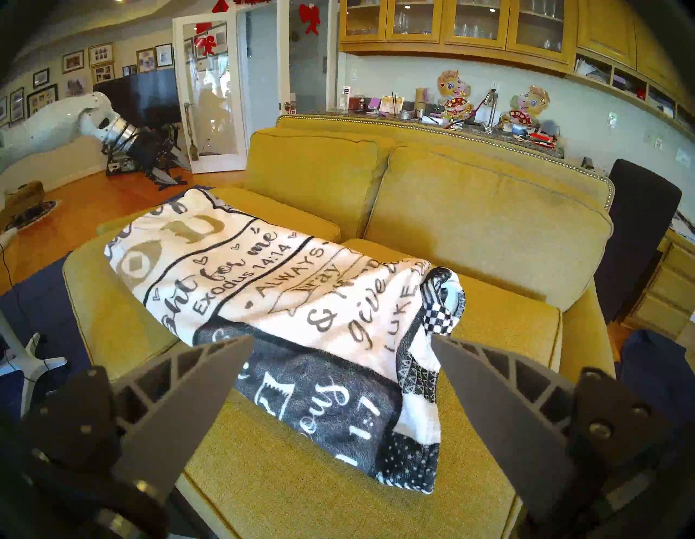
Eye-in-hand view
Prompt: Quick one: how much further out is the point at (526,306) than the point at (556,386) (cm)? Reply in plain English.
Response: Depth difference is 46.4 centimetres.

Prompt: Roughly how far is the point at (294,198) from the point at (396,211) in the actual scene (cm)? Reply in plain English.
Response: Straight line: 38.3 centimetres.

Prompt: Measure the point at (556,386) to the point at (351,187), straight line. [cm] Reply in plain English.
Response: They're about 85.5 centimetres apart.

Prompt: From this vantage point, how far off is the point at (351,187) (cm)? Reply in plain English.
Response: 86.2 centimetres.

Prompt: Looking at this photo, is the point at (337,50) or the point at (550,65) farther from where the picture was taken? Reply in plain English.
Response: the point at (337,50)

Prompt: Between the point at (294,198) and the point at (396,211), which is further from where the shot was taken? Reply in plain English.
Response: Looks like the point at (294,198).

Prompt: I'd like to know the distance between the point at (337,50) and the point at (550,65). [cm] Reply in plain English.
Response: Around 174.7 centimetres, point to point.

